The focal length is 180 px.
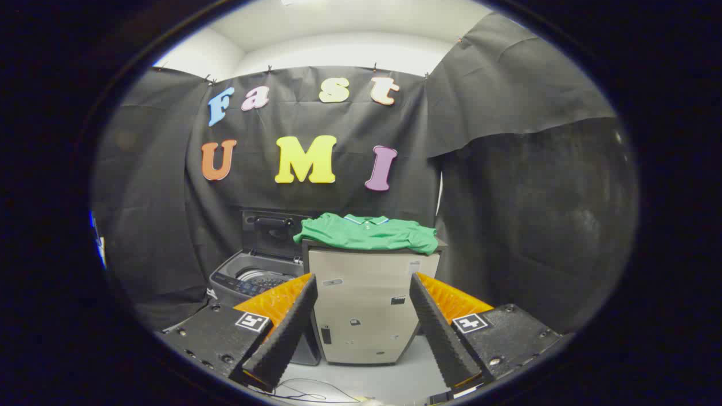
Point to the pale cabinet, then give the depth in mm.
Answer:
(368, 304), 457 mm

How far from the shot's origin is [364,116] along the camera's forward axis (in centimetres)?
97.7

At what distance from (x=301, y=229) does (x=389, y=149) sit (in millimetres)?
701

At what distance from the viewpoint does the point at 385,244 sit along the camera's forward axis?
0.44 m

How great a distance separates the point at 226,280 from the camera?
47.9cm

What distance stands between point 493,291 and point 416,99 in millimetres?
1257

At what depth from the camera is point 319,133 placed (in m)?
0.98

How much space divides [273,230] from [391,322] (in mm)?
627

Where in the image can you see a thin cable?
[304,394]

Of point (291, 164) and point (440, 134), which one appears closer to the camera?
point (440, 134)

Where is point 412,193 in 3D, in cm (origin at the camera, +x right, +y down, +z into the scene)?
(29.2, -6.4, 102.7)

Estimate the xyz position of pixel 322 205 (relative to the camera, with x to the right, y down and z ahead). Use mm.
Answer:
(-222, 15, 1045)

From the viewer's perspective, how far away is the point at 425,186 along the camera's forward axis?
99.4 cm

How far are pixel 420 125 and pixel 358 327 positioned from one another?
117.5 centimetres

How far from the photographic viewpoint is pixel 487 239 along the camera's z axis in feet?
1.93

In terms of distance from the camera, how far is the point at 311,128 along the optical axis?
3.184ft

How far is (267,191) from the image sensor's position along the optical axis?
100.2 centimetres

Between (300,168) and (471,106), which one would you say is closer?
(471,106)

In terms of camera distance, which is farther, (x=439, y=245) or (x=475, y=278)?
(x=475, y=278)

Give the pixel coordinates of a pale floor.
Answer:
(391,379)
